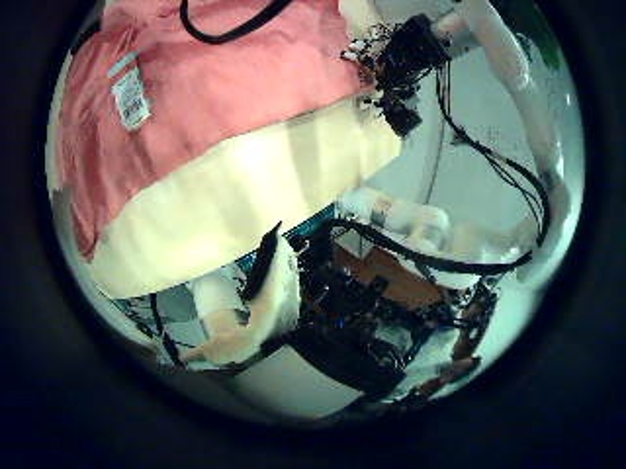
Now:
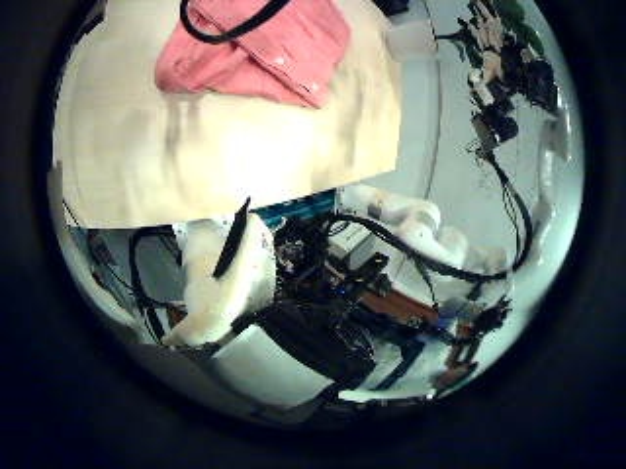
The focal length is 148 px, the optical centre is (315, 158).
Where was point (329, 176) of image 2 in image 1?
[323, 195]
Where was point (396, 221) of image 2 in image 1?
[401, 231]
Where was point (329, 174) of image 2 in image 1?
[322, 193]
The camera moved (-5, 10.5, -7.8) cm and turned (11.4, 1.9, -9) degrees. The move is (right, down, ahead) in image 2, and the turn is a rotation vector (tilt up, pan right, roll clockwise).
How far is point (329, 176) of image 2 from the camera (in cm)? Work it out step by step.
In image 1: (323, 195)
Lens distortion: small
Without the rotation = (323, 195) rotated by (-11.4, -1.9, 9) degrees = (310, 229)
Shift in y = 229 - 176 = 53 px
Pixels from centre = 229 - 158 = 71 px
Depth = (focal length * move down - pixels from centre * move ahead) / shift = (148 * 10.5 - 71 * (-7.8)) / 53 = (1554 - (-553.8)) / 53 = 2107.8 / 53 = 39.8 cm
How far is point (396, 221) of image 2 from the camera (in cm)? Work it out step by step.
In image 1: (401, 231)
Lens distortion: too large to triangulate
Depth by eye ~ 36.4 cm
